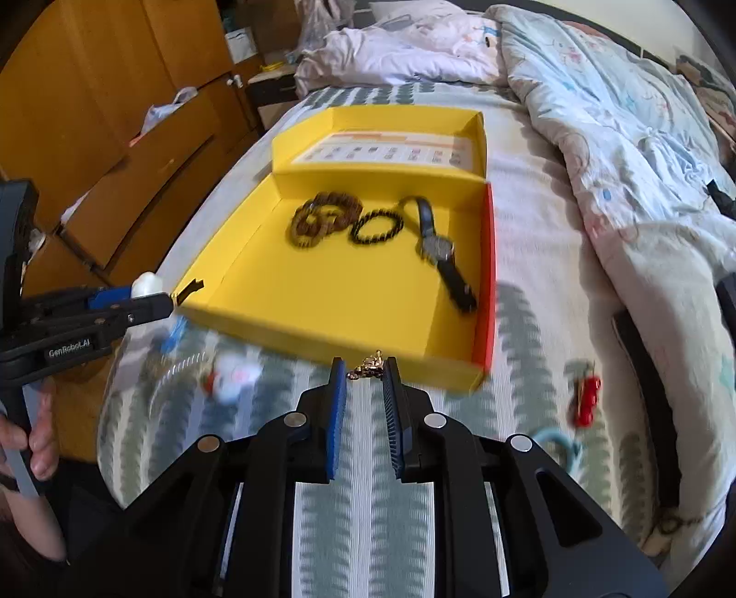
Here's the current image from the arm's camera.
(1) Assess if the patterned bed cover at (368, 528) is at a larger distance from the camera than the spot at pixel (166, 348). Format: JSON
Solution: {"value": false}
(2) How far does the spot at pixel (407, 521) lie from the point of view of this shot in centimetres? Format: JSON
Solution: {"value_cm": 18.2}
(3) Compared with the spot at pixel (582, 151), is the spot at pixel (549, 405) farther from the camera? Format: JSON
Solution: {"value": false}
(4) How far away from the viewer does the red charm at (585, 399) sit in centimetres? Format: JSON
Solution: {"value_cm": 19.6}
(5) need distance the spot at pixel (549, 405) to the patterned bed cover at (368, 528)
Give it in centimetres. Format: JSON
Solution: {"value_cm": 19.6}
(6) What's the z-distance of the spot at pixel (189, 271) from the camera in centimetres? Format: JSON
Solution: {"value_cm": 29.9}
